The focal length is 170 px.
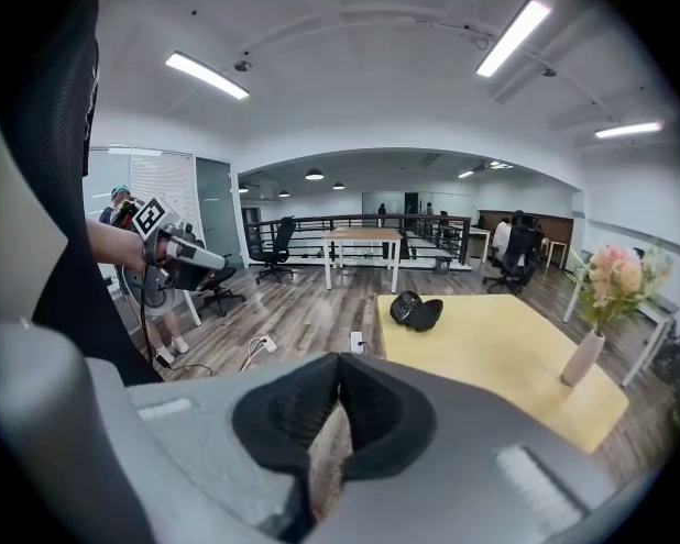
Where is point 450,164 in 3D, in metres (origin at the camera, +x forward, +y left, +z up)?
(4.441, -3.754, 3.667)

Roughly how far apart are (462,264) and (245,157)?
5.095 meters

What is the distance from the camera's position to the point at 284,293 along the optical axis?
2.298 meters

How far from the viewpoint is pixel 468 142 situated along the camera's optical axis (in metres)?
2.105

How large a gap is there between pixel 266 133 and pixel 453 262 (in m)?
4.708

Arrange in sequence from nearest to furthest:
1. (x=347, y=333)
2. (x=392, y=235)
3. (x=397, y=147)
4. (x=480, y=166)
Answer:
(x=347, y=333) → (x=392, y=235) → (x=397, y=147) → (x=480, y=166)

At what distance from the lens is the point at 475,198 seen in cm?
466.9

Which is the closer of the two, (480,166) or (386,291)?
(386,291)

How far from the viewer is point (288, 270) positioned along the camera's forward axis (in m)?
3.007

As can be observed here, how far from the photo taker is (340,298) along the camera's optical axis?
2.134 m

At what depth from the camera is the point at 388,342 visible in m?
0.389

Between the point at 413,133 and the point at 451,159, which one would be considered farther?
the point at 451,159

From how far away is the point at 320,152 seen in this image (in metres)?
2.696

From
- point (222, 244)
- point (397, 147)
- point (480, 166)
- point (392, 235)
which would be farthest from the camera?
point (480, 166)

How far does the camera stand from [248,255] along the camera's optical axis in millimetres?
3588

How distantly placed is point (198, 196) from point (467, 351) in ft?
12.332

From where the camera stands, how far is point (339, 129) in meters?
2.483

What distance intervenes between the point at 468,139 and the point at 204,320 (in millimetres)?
5050

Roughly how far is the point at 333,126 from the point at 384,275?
113.61 inches

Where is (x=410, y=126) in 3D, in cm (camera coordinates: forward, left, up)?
(224.6, -125.3, 257.1)

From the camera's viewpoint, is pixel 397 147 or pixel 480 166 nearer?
pixel 397 147

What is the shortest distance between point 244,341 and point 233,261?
2484 millimetres

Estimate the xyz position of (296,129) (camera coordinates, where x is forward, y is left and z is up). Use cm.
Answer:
(258.9, 84.7, 278.4)
